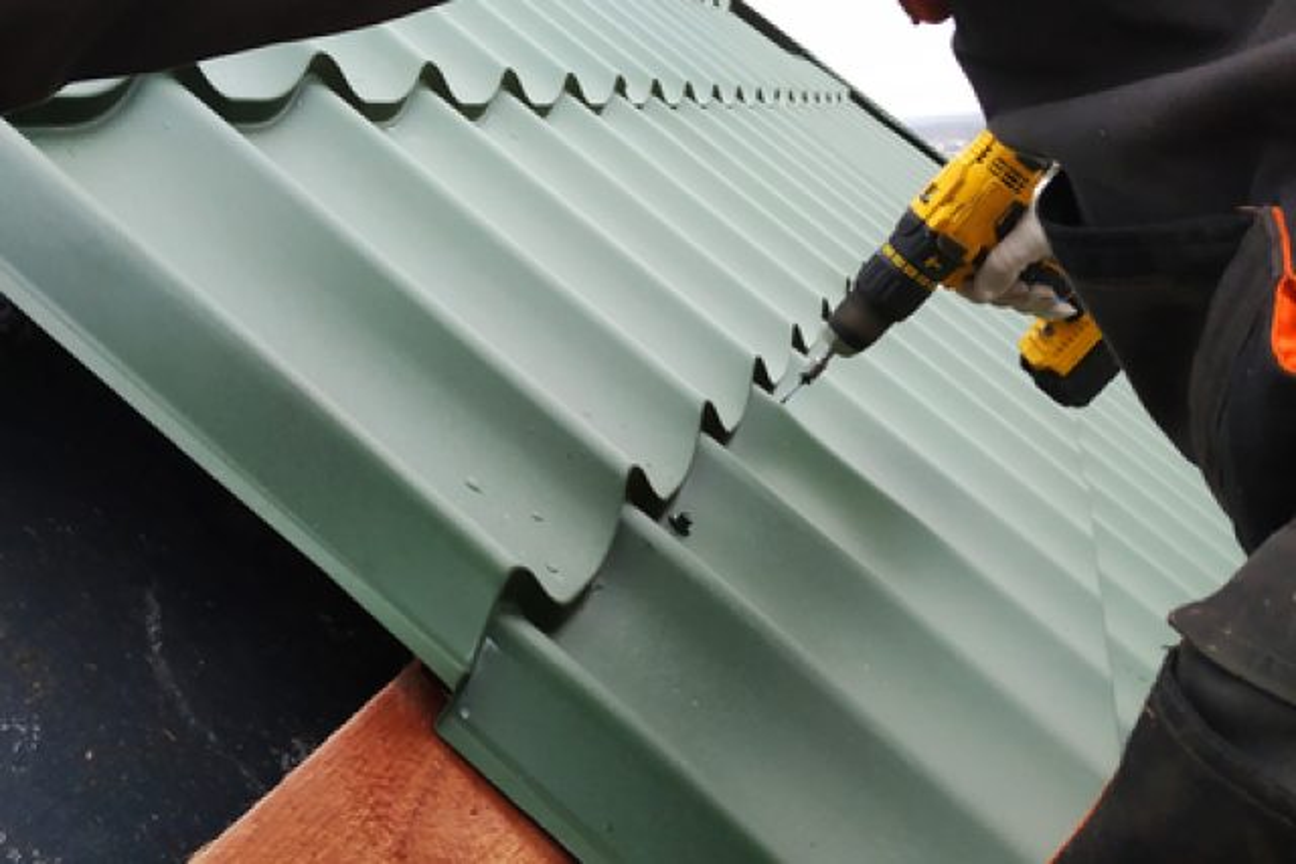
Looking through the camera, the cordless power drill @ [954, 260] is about 1.338m away.
